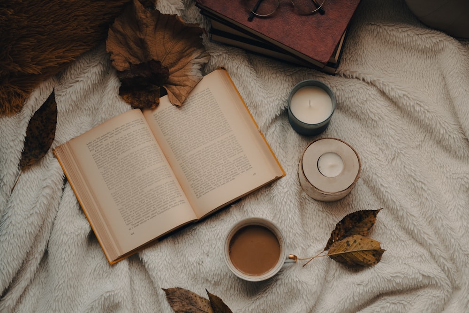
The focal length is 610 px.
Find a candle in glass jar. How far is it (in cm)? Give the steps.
Location: (310, 107)
Edge pixels: (306, 135), (314, 80)
Size in the image = sqrt((314 - 306)^2 + (135 - 80)^2) = 56 px
Physical size ≈ 7.5 cm
Depth = focal length * physical size / size in the image = 610 * 7.5 / 56 = 81.7 cm
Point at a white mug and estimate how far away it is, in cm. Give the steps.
Location: (279, 259)
Edge pixels: (225, 239), (294, 262)
Size in the image = sqrt((294 - 225)^2 + (262 - 239)^2) = 73 px
Physical size ≈ 9.4 cm
Depth = focal length * physical size / size in the image = 610 * 9.4 / 73 = 78.5 cm
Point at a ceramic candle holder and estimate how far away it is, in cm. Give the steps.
Location: (329, 169)
Edge pixels: (312, 197), (344, 142)
Size in the image = sqrt((344 - 312)^2 + (197 - 142)^2) = 64 px
Physical size ≈ 8.4 cm
Depth = focal length * physical size / size in the image = 610 * 8.4 / 64 = 80.1 cm
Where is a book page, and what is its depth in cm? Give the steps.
Location: (126, 184)
Edge pixels: (104, 123), (149, 240)
Size in the image = sqrt((149 - 104)^2 + (240 - 123)^2) = 125 px
Physical size ≈ 17.1 cm
Depth = focal length * physical size / size in the image = 610 * 17.1 / 125 = 83.4 cm
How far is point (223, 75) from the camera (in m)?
0.872
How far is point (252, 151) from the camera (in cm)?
84.8
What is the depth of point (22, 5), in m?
0.790
